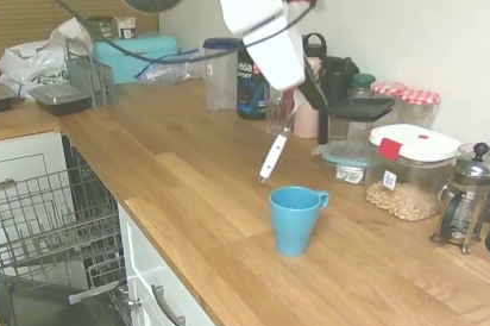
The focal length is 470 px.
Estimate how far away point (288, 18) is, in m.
0.571
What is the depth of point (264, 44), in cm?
50.5
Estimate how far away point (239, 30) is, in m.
0.505
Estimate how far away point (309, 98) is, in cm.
64.4
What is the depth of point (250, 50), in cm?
51.2
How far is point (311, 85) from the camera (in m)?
0.626
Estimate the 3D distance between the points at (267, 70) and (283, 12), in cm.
9.1
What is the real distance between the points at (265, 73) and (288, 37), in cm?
5.1
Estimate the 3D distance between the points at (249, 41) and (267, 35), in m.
0.020
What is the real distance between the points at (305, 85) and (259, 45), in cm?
14.0
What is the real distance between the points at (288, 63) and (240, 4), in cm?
8.1
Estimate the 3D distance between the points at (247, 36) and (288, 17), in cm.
10.1
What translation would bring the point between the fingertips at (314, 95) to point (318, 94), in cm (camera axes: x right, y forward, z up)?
0.2, -1.1, -0.1
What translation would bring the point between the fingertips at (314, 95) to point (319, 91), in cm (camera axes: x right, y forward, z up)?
0.3, -1.6, 0.3
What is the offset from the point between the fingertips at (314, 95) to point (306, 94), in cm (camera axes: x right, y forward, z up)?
-1.4, -1.1, -0.1
